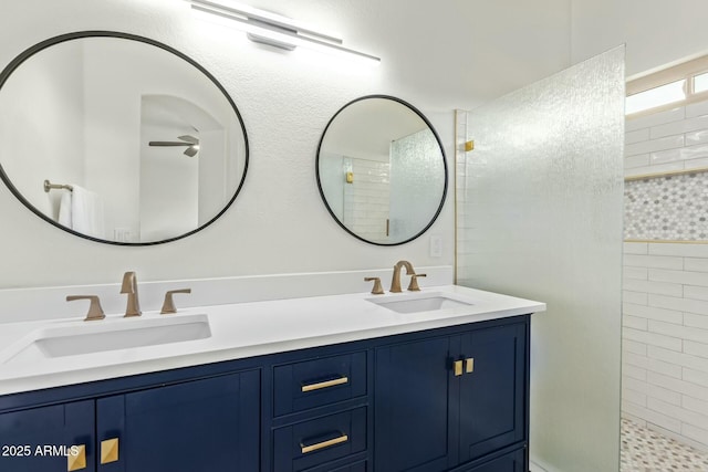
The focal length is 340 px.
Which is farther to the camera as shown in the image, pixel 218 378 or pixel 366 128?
pixel 366 128

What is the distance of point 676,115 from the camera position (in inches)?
74.6

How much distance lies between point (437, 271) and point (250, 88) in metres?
1.35

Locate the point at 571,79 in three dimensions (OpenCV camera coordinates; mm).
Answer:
(951, -687, 1486)

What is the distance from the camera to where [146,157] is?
1.34 metres

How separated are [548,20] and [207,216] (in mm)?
2545

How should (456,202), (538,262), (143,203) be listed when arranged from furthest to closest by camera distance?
(456,202)
(538,262)
(143,203)

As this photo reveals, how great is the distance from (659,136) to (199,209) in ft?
8.28

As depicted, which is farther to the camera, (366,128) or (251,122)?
(366,128)

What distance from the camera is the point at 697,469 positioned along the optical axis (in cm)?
169

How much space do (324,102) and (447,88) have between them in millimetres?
807

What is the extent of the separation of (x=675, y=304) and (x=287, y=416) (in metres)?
2.21

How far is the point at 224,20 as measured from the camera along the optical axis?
4.55ft

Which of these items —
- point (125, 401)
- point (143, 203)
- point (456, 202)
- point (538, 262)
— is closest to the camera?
point (125, 401)

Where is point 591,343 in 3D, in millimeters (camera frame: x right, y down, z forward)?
(1010, 457, 1445)

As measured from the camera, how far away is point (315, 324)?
3.78 feet

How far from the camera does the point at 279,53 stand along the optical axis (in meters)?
1.57

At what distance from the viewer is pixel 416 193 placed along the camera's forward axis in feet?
6.33

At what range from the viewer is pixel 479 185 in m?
1.98

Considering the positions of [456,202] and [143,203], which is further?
[456,202]

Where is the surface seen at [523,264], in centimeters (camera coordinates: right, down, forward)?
(86, 15, 172)

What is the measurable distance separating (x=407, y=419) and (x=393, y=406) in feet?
0.27

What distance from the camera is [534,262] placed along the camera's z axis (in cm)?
167
